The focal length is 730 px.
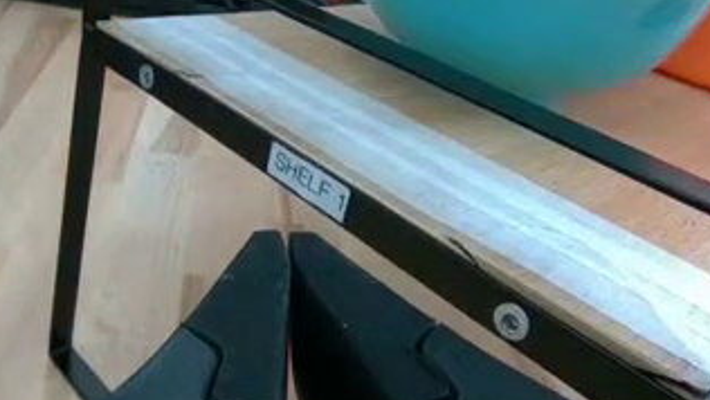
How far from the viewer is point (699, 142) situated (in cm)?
27.5

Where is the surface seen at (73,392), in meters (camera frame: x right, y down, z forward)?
(-0.113, 0.078, 0.285)

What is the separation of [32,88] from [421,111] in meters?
0.391

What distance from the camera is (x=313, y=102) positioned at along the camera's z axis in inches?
8.36

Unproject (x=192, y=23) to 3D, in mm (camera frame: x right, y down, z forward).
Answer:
(-58, -63, 254)

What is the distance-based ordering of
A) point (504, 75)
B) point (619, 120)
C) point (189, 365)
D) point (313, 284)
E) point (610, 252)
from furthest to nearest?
point (619, 120) > point (504, 75) > point (610, 252) > point (313, 284) > point (189, 365)

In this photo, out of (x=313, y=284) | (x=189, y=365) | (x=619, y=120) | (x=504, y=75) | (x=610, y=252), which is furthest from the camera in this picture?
(x=619, y=120)

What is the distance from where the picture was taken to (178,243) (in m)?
0.391

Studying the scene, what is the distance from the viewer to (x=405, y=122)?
0.703ft

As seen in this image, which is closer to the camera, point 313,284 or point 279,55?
point 313,284

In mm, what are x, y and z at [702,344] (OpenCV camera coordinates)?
(63, 26, 148)

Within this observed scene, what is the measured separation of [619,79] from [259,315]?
17.4 cm

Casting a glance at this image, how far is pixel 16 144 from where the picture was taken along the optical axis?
43.6 cm

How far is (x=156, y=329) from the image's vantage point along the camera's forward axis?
0.329 m

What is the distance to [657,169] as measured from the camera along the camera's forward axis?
131 mm

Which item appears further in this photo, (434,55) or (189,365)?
(434,55)

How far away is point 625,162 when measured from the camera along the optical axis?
0.432 feet

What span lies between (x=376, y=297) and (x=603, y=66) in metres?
0.152

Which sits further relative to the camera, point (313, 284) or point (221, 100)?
point (221, 100)

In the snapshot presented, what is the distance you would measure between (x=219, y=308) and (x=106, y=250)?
0.313 m

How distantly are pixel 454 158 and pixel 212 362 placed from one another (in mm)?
139

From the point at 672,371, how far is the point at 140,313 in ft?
0.832

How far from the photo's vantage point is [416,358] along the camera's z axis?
0.072m
